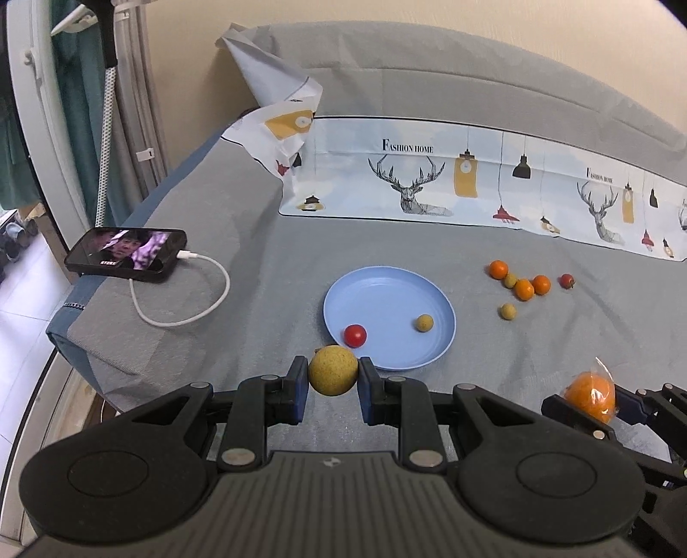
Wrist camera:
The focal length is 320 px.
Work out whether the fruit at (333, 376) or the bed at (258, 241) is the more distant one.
The bed, I'd say.

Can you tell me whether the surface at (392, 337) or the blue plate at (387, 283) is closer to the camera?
I'd say the surface at (392, 337).

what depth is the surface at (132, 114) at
About 618mm.

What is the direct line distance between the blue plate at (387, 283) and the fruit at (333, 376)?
I'd say 407mm.

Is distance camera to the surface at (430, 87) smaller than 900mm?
yes

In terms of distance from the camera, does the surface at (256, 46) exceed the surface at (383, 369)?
yes

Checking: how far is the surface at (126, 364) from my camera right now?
I'd say 233mm.

